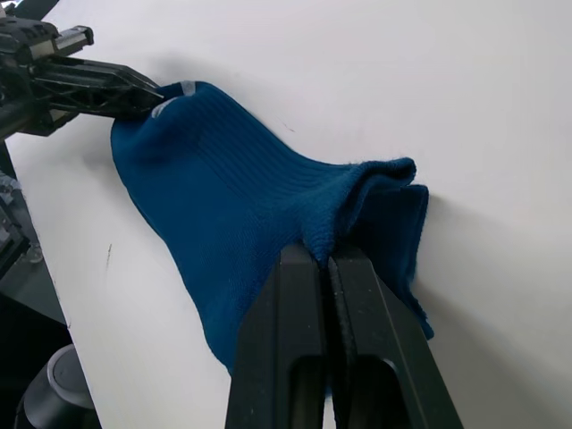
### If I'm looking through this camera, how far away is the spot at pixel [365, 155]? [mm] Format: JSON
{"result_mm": 159}

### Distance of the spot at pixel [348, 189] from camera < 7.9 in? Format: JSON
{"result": true}

